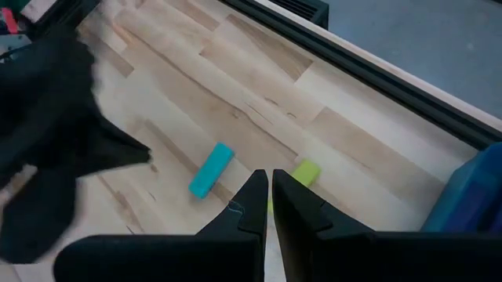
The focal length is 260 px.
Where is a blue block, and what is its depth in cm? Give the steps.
Position in the image: (208, 175)
Opposite edges: (194, 194), (227, 146)
Size in pixels = √((227 − 194)² + (194 − 146)²) = 58 px
Real size ≈ 7.6 cm
Distance = focal length × real size / size in pixels = 260 × 7.6 / 58 = 34.1 cm
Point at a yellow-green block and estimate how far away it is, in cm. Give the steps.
Position in the image: (306, 173)
Opposite edges: (299, 166), (316, 180)
Size in pixels = √((316 − 299)² + (180 − 166)²) = 22 px
Real size ≈ 2.6 cm
Distance = focal length × real size / size in pixels = 260 × 2.6 / 22 = 30.7 cm
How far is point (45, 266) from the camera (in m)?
0.376
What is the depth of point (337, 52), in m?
0.341
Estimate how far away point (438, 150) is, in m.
0.289
